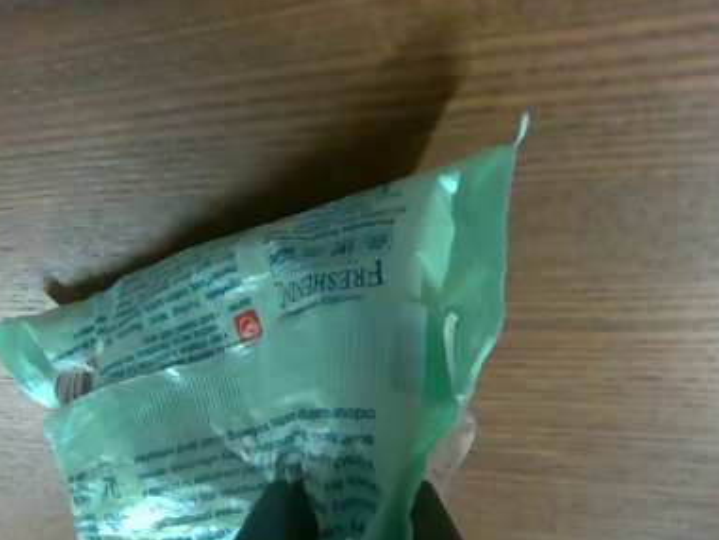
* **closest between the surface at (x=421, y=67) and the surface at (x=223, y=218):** surface at (x=421, y=67)
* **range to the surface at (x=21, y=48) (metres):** 0.120
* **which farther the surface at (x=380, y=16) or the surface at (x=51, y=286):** surface at (x=51, y=286)
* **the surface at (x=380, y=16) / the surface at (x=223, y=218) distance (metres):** 0.051
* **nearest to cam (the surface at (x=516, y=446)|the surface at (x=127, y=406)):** surface at (x=127, y=406)
